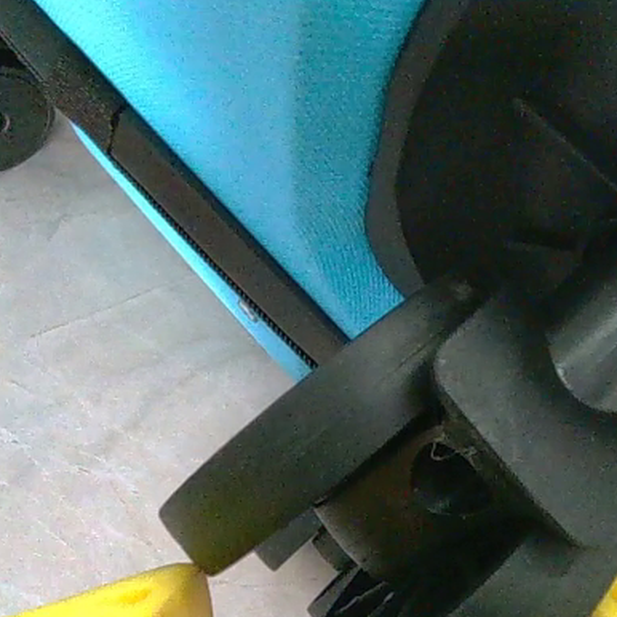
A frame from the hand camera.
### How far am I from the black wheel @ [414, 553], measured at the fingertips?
Roughly 1.5 centimeters.

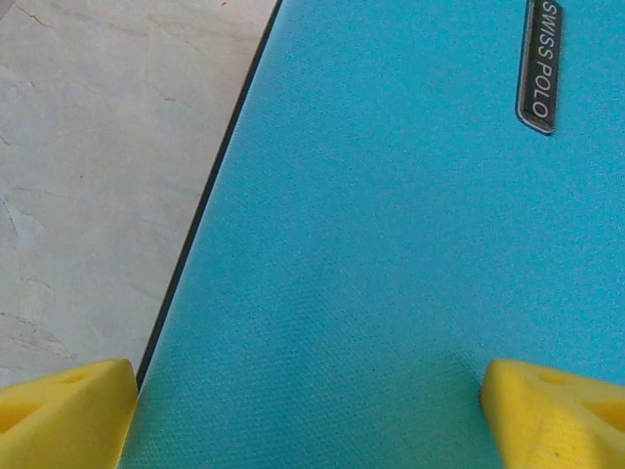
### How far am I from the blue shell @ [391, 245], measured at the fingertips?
Roughly 4.3 centimeters.

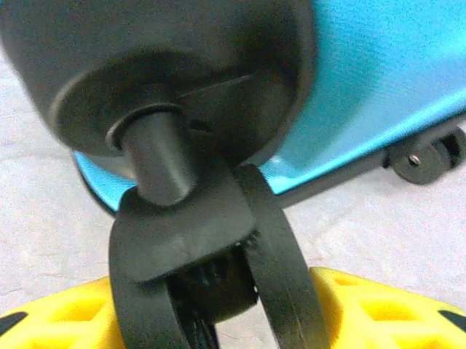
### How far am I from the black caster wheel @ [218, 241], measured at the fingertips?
Roughly 4.0 centimeters.

